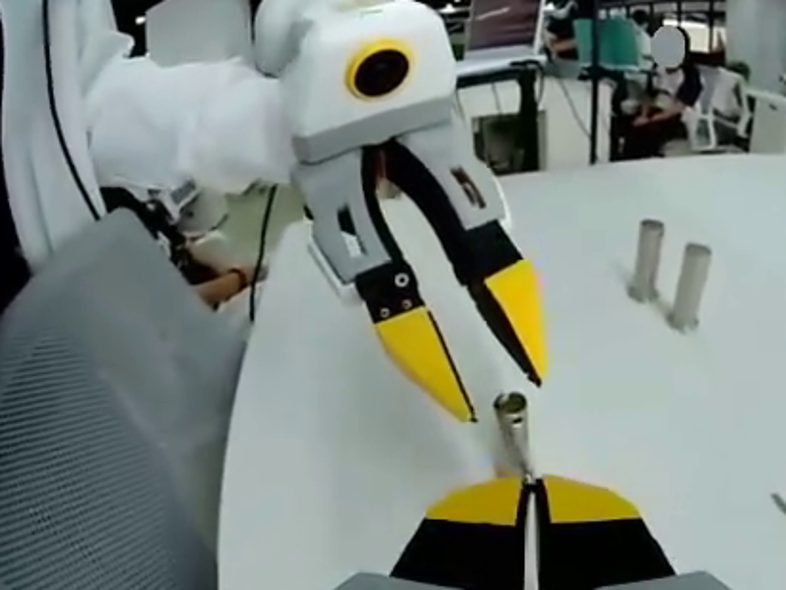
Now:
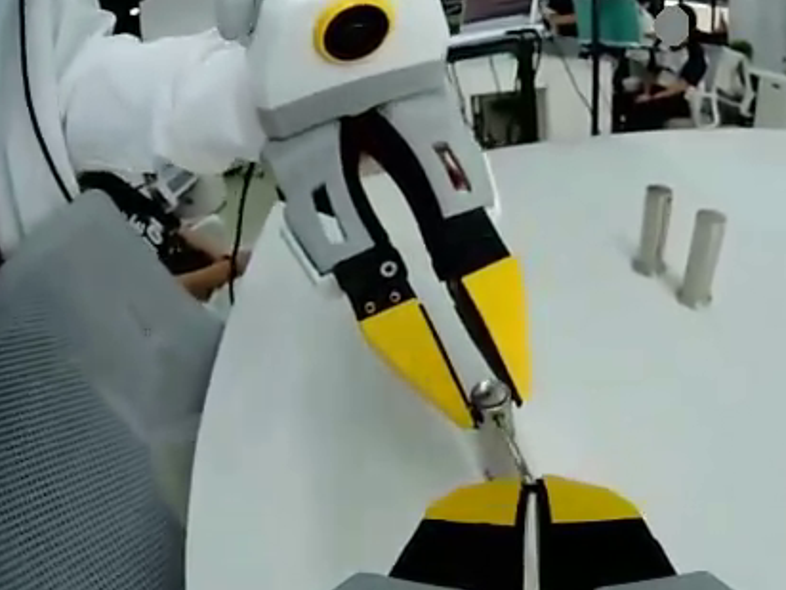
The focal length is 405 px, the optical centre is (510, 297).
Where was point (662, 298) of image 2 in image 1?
[654, 322]
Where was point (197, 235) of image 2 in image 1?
[202, 250]
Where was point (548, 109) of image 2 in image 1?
[548, 131]
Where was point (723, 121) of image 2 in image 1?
[720, 141]
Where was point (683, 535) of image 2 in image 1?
[676, 533]
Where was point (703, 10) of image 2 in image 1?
[700, 30]
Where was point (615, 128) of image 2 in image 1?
[613, 152]
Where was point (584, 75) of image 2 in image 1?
[583, 100]
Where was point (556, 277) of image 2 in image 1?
[557, 302]
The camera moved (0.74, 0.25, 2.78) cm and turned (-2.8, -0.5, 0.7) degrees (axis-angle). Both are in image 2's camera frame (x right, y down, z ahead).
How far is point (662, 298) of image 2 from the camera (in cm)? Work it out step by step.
Same point in image 1: (654, 322)
Lens distortion: too large to triangulate
Depth ≈ 26.3 cm
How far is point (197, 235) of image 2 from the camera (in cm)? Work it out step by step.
Same point in image 1: (202, 250)
Lens distortion: too large to triangulate
Depth ≈ 75.7 cm
